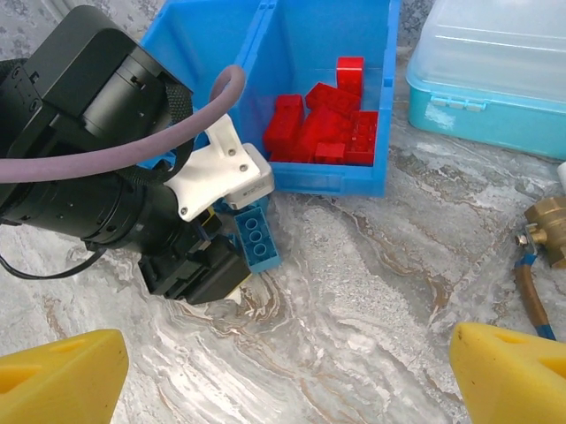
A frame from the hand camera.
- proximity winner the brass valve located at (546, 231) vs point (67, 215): point (67, 215)
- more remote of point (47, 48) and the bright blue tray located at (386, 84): bright blue tray located at (386, 84)
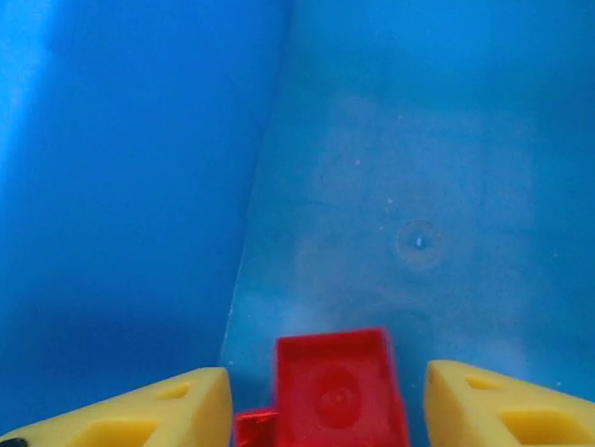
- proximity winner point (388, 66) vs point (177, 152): point (177, 152)
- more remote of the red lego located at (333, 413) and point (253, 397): point (253, 397)
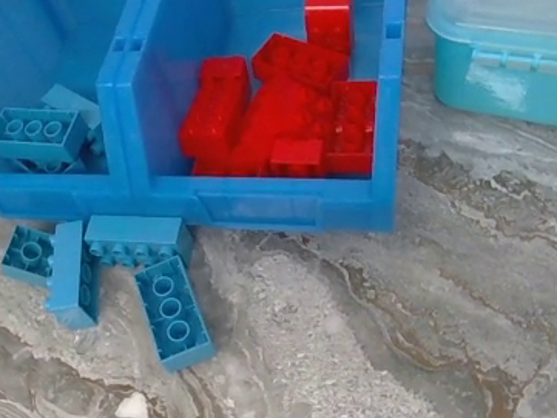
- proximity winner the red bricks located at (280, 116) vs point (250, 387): point (250, 387)
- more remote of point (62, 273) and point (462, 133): point (462, 133)
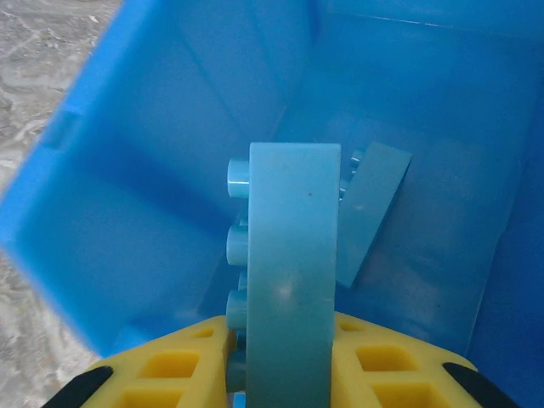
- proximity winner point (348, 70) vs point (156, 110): point (156, 110)
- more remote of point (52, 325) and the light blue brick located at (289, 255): point (52, 325)
